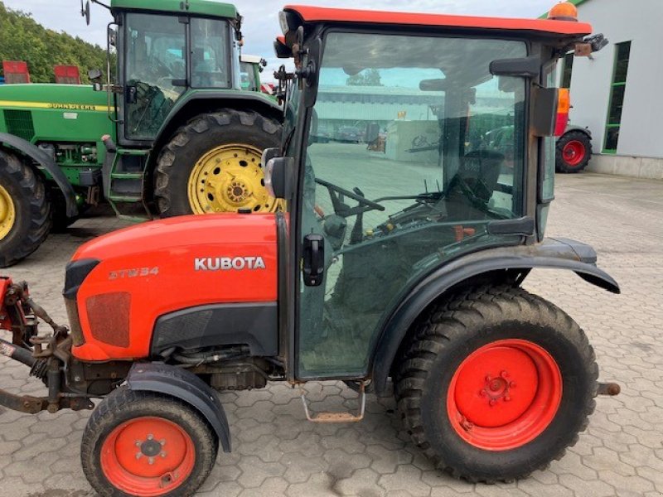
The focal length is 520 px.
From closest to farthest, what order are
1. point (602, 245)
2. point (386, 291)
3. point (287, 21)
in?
point (287, 21)
point (386, 291)
point (602, 245)

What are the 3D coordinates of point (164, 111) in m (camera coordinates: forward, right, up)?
(5.46, -1.77, 1.45)

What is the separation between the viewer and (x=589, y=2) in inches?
605

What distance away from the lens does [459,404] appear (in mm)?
2307

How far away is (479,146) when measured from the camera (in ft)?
6.98

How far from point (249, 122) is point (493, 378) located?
368cm

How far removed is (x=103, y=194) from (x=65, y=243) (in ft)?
2.85

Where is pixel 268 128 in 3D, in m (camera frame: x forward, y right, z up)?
(5.14, -0.62, 1.19)

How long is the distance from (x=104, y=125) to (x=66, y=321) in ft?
9.01

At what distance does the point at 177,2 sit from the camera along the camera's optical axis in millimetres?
5273

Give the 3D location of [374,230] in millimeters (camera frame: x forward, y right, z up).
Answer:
(2160, 178, 75)

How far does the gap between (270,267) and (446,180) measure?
82 cm

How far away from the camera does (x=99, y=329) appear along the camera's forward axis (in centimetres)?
217

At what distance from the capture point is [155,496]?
2.09 m

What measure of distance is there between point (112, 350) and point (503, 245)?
1.72m

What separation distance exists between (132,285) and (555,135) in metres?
1.81

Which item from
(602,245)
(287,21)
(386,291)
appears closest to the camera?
(287,21)

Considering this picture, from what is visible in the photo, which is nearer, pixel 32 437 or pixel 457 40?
pixel 457 40

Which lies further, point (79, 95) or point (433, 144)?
point (79, 95)

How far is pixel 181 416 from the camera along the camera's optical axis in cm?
205

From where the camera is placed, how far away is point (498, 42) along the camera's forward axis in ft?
6.51

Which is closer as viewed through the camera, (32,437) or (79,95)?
(32,437)

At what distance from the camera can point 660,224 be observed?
788 centimetres
